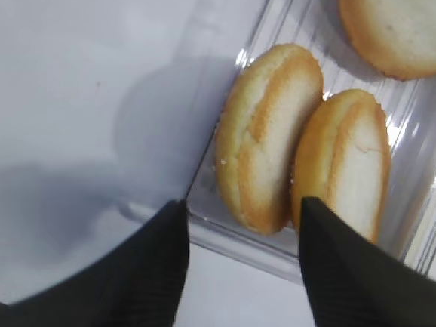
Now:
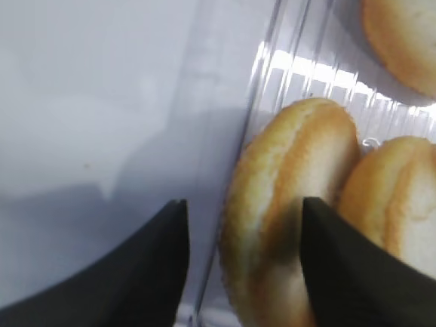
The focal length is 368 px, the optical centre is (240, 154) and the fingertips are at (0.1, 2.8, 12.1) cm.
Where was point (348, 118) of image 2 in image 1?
[319, 70]
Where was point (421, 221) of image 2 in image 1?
[361, 152]
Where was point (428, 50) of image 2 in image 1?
[383, 32]
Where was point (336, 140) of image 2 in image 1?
[308, 82]
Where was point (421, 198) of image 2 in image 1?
[363, 137]
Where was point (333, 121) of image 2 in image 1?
[308, 65]
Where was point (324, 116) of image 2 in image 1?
[302, 57]
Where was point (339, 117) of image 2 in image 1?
[313, 65]
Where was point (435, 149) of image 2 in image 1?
[378, 108]
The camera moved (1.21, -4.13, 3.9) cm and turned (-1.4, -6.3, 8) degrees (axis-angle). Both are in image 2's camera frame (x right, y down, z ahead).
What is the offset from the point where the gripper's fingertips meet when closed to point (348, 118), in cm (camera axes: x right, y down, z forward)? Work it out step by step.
Same point in image 1: (319, 70)
Lens distortion: small
Without the rotation = (319, 70) rotated by (1.4, 6.3, -8) degrees = (349, 44)
Shift in y = 44 - 118 = -74 px
Pixels from centre = 44 - 154 = -110 px
Depth = (focal length * move down - pixels from centre * move ahead) / shift = (368 * (-4.13) - (-110) * 3.9) / (-74) = (-1519.84 - (-429)) / (-74) = -1090.84 / (-74) = 14.7 cm
Right of the camera = (x - centre x) * depth / focal length = (348 - 240) * 14.7 / 368 = 4.3 cm
Down from the camera = (y - centre y) * depth / focal length = (118 - 154) * 14.7 / 368 = -1.4 cm
Offset = (right, down, depth) - fingertips = (4.3, -1.4, 14.7) - (0.1, 2.8, 12.1) = (4.2, -4.2, 2.6) cm
Between the fingers? no
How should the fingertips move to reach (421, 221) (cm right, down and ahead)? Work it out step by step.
Same point in image 1: (361, 152)
Lens distortion: small
Without the rotation = (361, 152) rotated by (1.4, 6.3, -8) degrees = (406, 122)
Shift in y = 122 - 221 = -99 px
Pixels from centre = 122 - 154 = -32 px
Depth = (focal length * move down - pixels from centre * move ahead) / shift = (368 * (-4.13) - (-32) * 3.9) / (-99) = (-1519.84 - (-124.8)) / (-99) = -1395.04 / (-99) = 14.1 cm
Right of the camera: about 6.8 cm
Down from the camera: about 2.5 cm
Offset = (right, down, depth) - fingertips = (6.8, 2.5, 14.1) - (0.1, 2.8, 12.1) = (6.7, -0.3, 2.0) cm
Between the fingers? no
